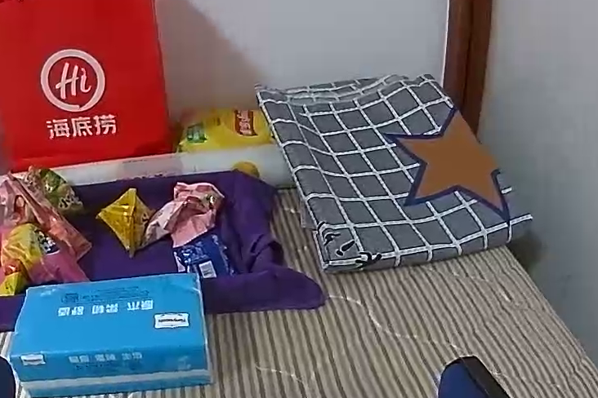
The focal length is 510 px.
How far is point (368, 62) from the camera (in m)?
0.741
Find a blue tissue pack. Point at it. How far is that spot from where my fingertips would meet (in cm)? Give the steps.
Where the fingertips would meet: at (230, 352), depth ≈ 12.9 cm
Blue tissue pack: at (119, 335), depth ≈ 36.6 cm
Ahead = object depth − fingertip depth = 36.6 − 12.9 = 23.7 cm
Right of the fingertips ≈ -8.1 cm
Down from the fingertips ≈ 5.5 cm
Straight-line distance = √(ahead² + right² + down²) = √(23.7² + (-8.1)² + 5.5²) = 25.6 cm
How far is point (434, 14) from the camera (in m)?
0.704
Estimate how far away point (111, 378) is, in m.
0.374
